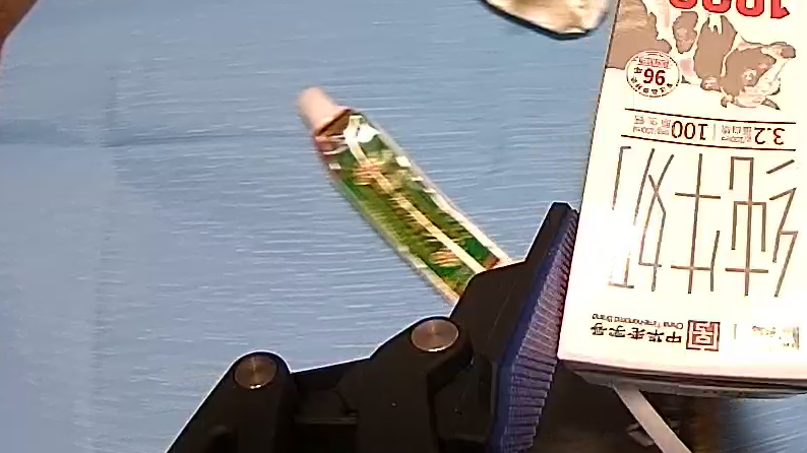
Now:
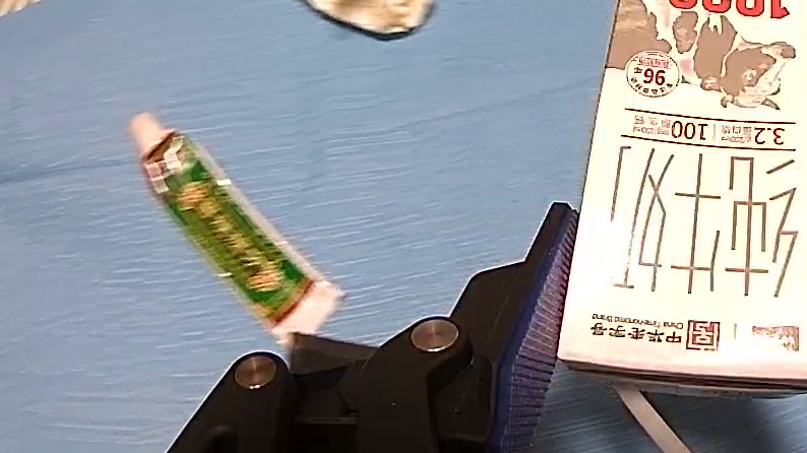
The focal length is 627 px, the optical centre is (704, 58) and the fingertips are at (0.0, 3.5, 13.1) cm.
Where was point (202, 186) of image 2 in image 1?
[380, 163]
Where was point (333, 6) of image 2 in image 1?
[509, 3]
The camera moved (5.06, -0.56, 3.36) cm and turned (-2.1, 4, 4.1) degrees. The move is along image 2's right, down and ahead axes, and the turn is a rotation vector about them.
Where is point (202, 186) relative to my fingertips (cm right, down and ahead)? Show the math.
Match in image 1: (380, 163)
Lens distortion: too large to triangulate
Depth: about 17.6 cm
Right of the camera: about -18.9 cm
Down from the camera: about 4.8 cm
From the fingertips = (right, down, depth) - fingertips = (-18.9, 4.8, 17.6) - (0.0, 3.5, 13.1) = (-18.9, 1.3, 4.5) cm
Would the fingertips close on that exact spot? no
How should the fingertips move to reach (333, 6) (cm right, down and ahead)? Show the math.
Match in image 1: (509, 3)
Lens distortion: too large to triangulate
Depth: about 24.0 cm
Right of the camera: about -16.3 cm
Down from the camera: about -2.3 cm
From the fingertips = (right, down, depth) - fingertips = (-16.3, -2.3, 24.0) - (0.0, 3.5, 13.1) = (-16.3, -5.8, 10.9) cm
Would the fingertips close on that exact spot? no
